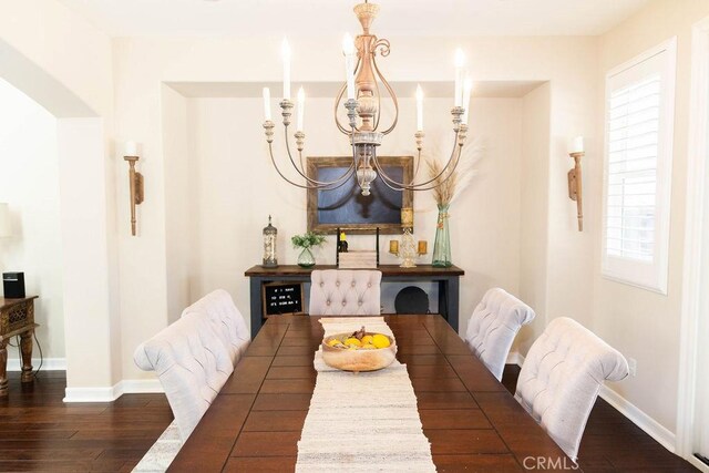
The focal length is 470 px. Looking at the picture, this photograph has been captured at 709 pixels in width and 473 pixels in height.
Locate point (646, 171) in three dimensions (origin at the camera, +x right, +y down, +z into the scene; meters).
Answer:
(1.80, -0.40, 2.92)

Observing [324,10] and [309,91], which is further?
[309,91]

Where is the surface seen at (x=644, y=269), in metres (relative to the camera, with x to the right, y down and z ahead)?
(1.80, 0.21, 2.94)

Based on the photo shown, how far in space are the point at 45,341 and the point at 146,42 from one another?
106 inches

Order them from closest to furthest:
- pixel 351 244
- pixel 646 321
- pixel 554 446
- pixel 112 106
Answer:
pixel 554 446
pixel 646 321
pixel 112 106
pixel 351 244

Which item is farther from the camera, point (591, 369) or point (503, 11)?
point (503, 11)

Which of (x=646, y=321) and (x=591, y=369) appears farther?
(x=646, y=321)

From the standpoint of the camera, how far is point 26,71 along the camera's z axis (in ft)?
9.11

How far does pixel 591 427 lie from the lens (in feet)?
9.87

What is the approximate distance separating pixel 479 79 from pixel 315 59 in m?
1.22

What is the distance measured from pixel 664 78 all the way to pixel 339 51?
2.10m

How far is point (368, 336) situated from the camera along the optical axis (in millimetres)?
2055

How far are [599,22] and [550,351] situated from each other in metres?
2.59

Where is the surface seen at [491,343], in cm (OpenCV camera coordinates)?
(65, 51, 223)

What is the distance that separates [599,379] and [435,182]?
2782mm

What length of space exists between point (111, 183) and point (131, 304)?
92 centimetres

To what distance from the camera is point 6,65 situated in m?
2.70

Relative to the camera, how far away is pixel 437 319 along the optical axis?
9.23 feet

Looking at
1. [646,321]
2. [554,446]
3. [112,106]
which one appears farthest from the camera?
[112,106]

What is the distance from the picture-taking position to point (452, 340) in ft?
7.69

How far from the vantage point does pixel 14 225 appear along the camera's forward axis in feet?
13.4

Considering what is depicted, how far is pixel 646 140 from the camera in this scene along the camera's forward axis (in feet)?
9.58

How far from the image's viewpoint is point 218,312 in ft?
7.50
